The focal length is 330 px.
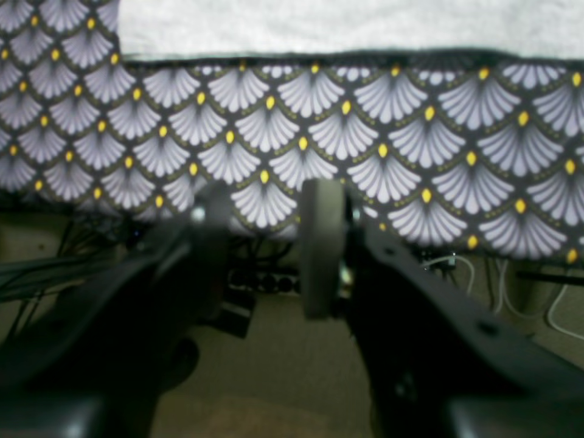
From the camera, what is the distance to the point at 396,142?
167 mm

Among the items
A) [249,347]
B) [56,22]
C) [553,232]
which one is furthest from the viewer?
[249,347]

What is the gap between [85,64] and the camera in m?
0.19

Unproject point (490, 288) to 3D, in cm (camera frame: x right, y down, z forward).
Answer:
(54.9, 19.5, 95.6)

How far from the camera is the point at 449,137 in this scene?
16.4 centimetres

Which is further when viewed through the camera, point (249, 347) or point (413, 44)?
point (249, 347)

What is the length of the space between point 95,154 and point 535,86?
0.23 m

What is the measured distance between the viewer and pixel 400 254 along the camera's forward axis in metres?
0.09

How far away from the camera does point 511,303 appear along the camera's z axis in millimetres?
947

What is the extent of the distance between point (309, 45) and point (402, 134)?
6.5 cm

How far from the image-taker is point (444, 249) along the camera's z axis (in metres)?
0.16

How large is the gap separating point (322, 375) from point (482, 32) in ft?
3.12

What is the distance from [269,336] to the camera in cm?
97.2

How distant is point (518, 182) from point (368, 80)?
85 mm

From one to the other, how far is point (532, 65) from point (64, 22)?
0.831 feet

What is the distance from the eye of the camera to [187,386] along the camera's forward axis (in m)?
1.01

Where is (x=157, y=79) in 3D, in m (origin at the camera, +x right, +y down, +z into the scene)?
(-0.076, -0.078, 0.182)

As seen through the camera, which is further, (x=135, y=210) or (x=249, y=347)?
(x=249, y=347)

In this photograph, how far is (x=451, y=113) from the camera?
0.538 ft

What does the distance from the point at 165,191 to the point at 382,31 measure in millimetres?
138

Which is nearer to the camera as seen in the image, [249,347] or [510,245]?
[510,245]

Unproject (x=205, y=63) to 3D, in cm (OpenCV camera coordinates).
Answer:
(-4.8, -8.5, 17.9)

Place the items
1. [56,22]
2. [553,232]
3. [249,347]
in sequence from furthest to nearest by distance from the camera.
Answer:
[249,347]
[56,22]
[553,232]
